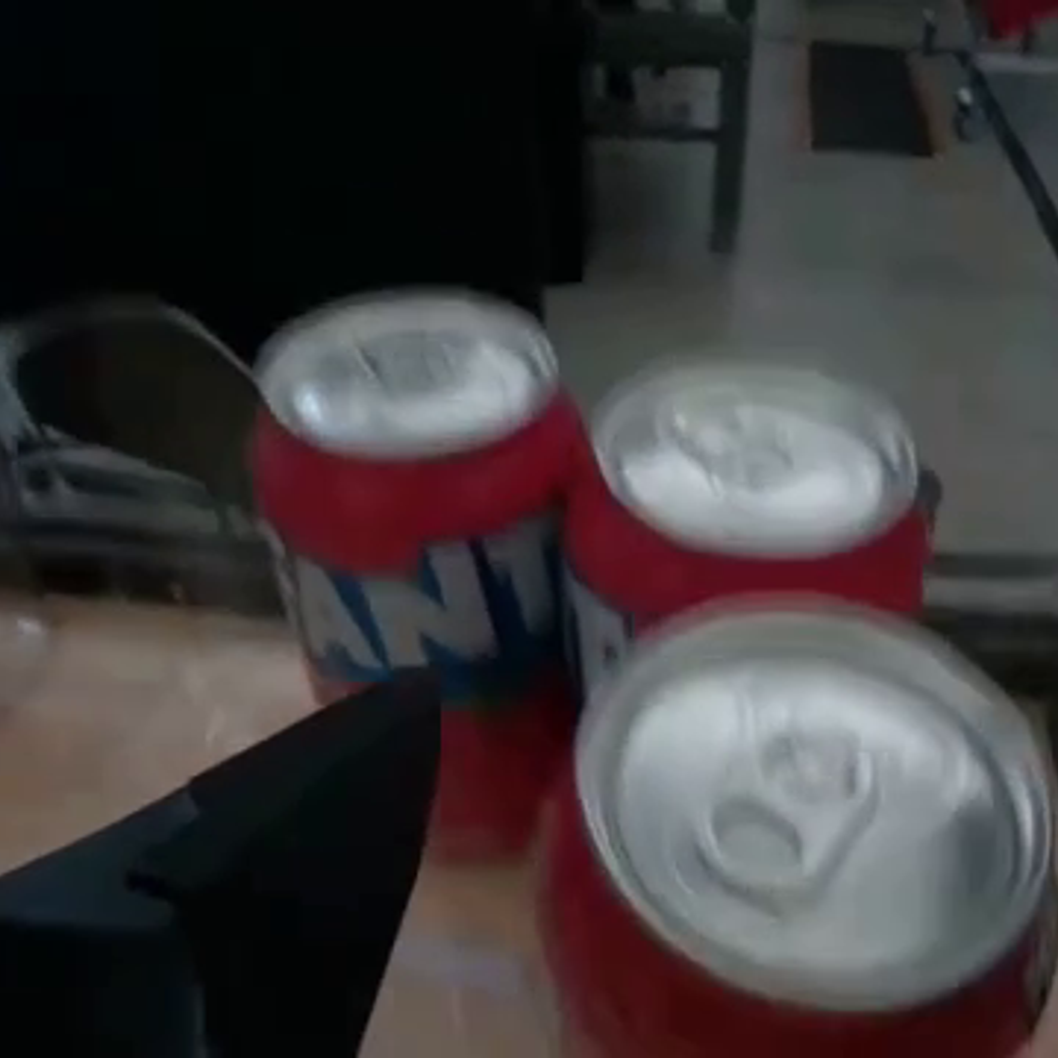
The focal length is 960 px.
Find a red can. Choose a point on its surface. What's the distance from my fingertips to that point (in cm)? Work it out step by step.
Where the fingertips would meet: at (728, 694), depth ≈ 10.9 cm
Red can: at (742, 495), depth ≈ 15.6 cm
Forward = object depth - fingertip depth = 15.6 - 10.9 = 4.7 cm
Right of the fingertips ≈ 0.7 cm
Down from the fingertips ≈ -2.5 cm
Straight-line distance = √(forward² + right² + down²) = √(4.7² + 0.7² + (-2.5)²) = 5.4 cm
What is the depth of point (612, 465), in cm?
15.9
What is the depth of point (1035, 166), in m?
3.108
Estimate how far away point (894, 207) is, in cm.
282.1
